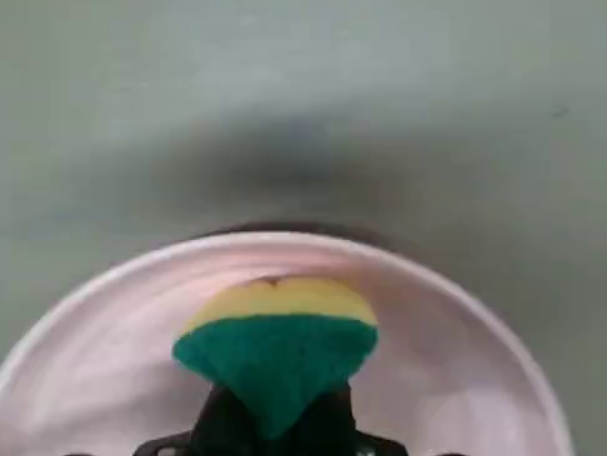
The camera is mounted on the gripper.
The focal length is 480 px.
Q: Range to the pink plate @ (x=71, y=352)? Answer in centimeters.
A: Approximately 16.0 cm.
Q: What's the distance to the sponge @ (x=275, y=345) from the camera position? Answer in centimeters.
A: Looks like 13.1 cm.
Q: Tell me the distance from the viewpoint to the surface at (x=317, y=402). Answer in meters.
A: Its depth is about 0.124 m.
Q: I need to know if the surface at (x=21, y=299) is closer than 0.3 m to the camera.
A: yes
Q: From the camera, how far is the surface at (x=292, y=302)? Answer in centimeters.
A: The camera is 13.7 cm from the surface at (x=292, y=302).
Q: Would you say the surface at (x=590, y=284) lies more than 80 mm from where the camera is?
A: yes
